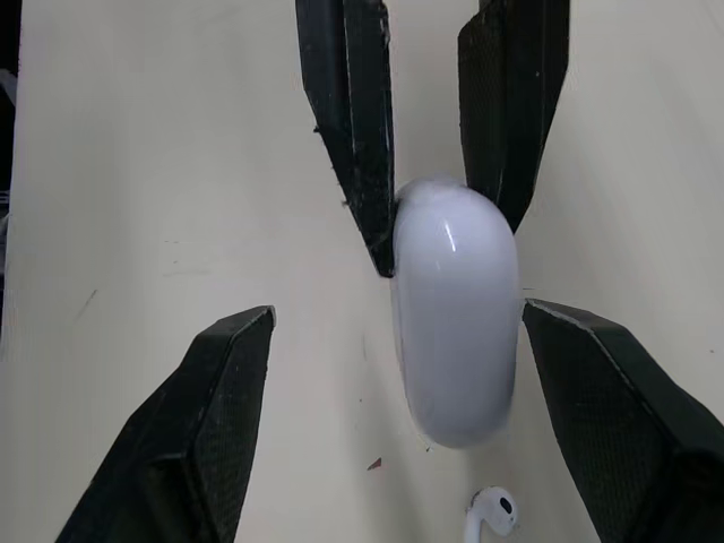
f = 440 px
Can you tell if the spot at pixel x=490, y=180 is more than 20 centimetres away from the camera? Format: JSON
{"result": false}
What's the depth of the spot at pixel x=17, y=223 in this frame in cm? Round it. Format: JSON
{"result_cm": 22}
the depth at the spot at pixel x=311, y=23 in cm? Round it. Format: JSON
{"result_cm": 8}
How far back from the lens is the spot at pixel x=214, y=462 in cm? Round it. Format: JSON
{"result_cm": 6}
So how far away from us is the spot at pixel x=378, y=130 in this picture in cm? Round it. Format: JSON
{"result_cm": 8}
